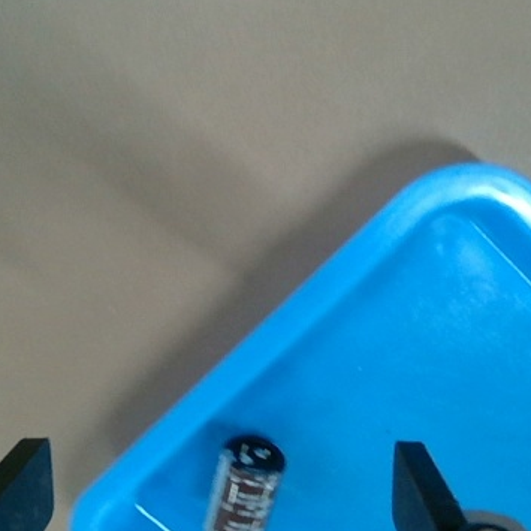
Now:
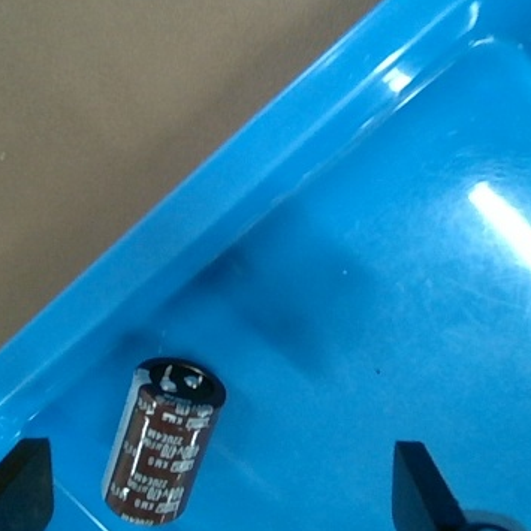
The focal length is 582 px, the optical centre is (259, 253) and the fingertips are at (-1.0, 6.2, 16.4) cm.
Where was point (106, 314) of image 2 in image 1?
[206, 412]
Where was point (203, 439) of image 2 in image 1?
[274, 495]
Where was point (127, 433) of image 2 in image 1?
[222, 494]
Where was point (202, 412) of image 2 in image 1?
[272, 476]
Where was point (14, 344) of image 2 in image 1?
[143, 440]
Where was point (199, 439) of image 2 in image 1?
[271, 495]
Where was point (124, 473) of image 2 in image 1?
[222, 521]
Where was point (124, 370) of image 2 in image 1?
[211, 448]
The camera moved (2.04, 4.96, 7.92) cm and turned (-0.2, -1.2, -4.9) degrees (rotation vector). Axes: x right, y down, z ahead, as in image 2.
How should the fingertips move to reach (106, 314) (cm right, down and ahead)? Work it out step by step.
In image 1: (206, 412)
Lens distortion: small
With the camera's turn undone = (206, 412) rotated by (0.2, 1.2, 4.9) degrees = (205, 405)
Shift in x = 205 - 106 = 99 px
Pixels from centre = 205 - 259 = -54 px
Depth = (focal length * move right - pixels from centre * move ahead) / shift = (582 * 2.04 - (-54) * 7.92) / 99 = (1187.28 - (-427.68)) / 99 = 1614.96 / 99 = 16.3 cm
Right of the camera = (x - centre x) * depth / focal length = (106 - 259) * 16.3 / 582 = -4.3 cm
Down from the camera = (y - centre y) * depth / focal length = (314 - 253) * 16.3 / 582 = 1.7 cm
Offset = (right, down, depth) - fingertips = (-4.3, 1.7, 16.3) - (-1.0, 6.2, 16.4) = (-3.3, -4.5, -0.1) cm
Between the fingers? no
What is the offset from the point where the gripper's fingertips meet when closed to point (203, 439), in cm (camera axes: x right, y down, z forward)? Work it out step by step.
In image 1: (274, 495)
Lens distortion: small
With the camera's turn undone = (274, 495) rotated by (0.2, 1.2, 4.9) degrees = (266, 494)
Shift in x = 266 - 203 = 63 px
Pixels from centre = 266 - 259 = 7 px
Depth = (focal length * move right - pixels from centre * move ahead) / shift = (582 * 2.04 - 7 * 7.92) / 63 = (1187.28 - 55.44) / 63 = 1131.84 / 63 = 18.0 cm
Right of the camera = (x - centre x) * depth / focal length = (203 - 259) * 18.0 / 582 = -1.7 cm
Down from the camera = (y - centre y) * depth / focal length = (439 - 253) * 18.0 / 582 = 5.8 cm
Offset = (right, down, depth) - fingertips = (-1.7, 5.8, 18.0) - (-1.0, 6.2, 16.4) = (-0.7, -0.4, 1.6) cm
Between the fingers? no
